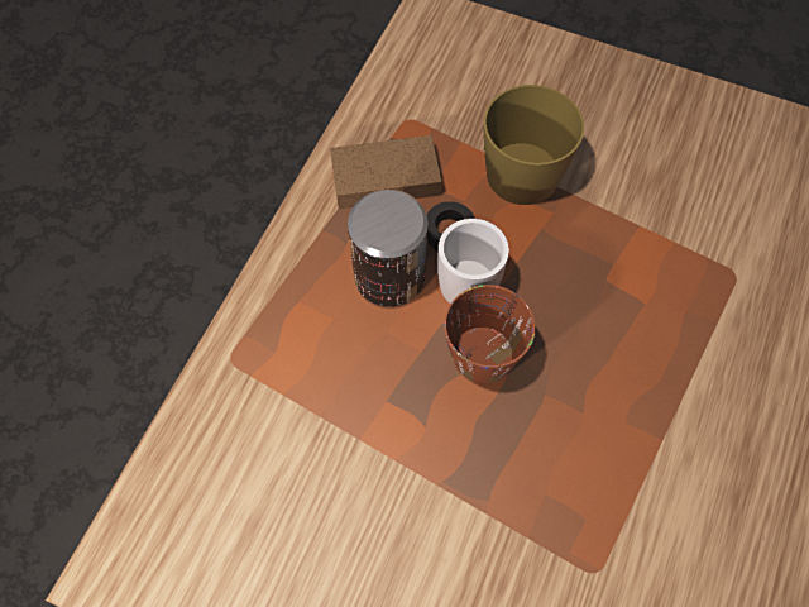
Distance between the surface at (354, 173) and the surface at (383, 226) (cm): 15
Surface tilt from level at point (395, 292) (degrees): 90
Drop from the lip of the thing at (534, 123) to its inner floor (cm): 8
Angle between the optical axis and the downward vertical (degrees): 26
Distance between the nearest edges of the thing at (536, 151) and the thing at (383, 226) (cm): 11
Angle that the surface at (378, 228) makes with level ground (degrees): 0
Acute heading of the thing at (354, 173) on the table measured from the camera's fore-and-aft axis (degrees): 81
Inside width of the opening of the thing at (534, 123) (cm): 10
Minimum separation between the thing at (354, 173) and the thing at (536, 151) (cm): 5
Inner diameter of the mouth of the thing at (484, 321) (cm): 8
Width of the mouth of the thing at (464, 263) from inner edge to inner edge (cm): 6
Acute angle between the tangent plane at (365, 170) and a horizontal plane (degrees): 0
